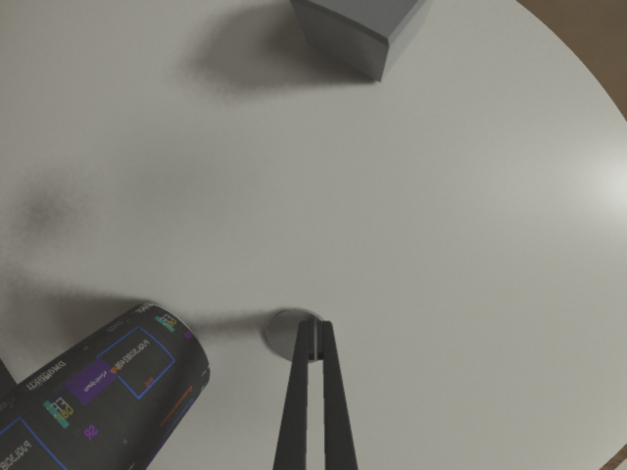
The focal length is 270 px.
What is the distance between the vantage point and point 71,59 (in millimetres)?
93

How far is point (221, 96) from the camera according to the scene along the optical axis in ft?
0.29

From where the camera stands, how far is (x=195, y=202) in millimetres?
97

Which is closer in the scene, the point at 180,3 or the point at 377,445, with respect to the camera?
the point at 180,3

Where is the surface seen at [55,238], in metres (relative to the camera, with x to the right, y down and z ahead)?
(-0.166, 0.002, 0.119)

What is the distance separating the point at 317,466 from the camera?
0.12 meters

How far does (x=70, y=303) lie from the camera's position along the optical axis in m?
0.13

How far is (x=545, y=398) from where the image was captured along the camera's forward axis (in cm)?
9.2

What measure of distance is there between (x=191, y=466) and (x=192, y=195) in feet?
0.71

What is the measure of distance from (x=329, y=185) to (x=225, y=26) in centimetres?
7.7

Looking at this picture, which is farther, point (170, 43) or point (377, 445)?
point (377, 445)

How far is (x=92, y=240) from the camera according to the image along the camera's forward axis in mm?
112

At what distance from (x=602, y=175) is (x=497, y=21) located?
0.258 ft

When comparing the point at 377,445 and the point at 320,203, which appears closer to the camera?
the point at 320,203

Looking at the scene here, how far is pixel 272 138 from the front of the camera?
0.09 meters

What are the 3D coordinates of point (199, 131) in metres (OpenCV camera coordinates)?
(-0.043, -0.039, 0.091)

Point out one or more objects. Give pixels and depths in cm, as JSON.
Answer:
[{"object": "can", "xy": [106, 397], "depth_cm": 5.5}, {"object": "coin", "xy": [287, 330], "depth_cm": 10.0}]

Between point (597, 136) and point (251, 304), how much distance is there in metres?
0.17
